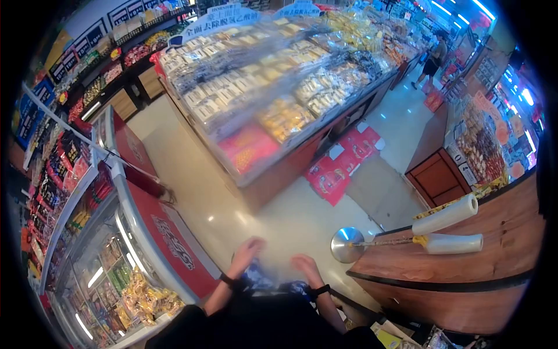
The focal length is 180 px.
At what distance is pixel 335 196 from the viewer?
168.4 centimetres

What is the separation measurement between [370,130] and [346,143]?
17.94 inches

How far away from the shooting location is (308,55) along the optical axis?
93.9cm

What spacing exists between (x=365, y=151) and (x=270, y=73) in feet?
4.733

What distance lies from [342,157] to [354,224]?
0.704 metres

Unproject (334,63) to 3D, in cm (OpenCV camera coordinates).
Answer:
(39.6, -79.5, 105.9)

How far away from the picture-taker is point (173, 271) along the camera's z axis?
2.009 feet

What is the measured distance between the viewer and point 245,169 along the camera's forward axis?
0.849 m

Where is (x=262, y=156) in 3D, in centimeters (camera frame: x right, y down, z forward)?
(-8.2, -8.9, 86.1)

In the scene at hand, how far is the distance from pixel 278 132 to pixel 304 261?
1.985 ft

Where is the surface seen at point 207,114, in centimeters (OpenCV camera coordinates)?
(-30.9, -26.0, 69.6)

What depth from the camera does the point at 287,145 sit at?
95.1 centimetres

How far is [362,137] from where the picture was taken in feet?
6.390

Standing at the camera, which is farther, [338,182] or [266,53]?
[338,182]

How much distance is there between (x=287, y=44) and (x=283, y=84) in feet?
1.136

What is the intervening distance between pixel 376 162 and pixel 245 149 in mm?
1513

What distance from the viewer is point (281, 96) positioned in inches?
35.59

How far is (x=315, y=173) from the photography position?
5.648 feet

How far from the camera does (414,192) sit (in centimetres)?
163.7
